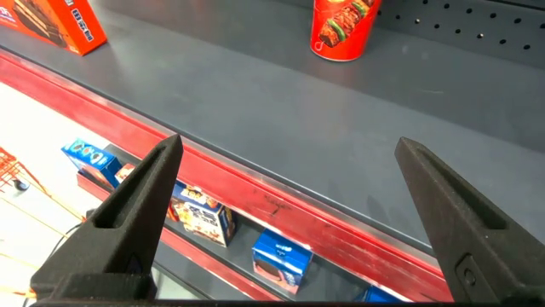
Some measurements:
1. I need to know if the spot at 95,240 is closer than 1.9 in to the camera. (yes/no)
No
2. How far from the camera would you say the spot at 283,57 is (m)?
Approximately 0.367 m.
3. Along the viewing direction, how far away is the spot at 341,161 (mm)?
Roughly 274 mm.
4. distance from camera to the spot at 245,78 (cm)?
I'd estimate 33.9 cm.
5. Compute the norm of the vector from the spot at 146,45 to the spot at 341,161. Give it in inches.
That's roughly 11.9 in.
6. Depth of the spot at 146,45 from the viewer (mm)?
The spot at 146,45 sits about 375 mm away.
